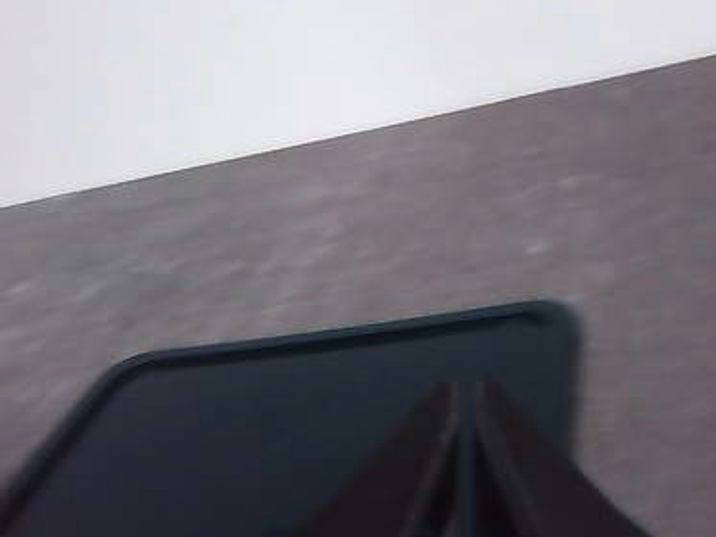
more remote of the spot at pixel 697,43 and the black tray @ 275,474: The spot at pixel 697,43.
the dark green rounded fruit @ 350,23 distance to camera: No dark green rounded fruit visible.
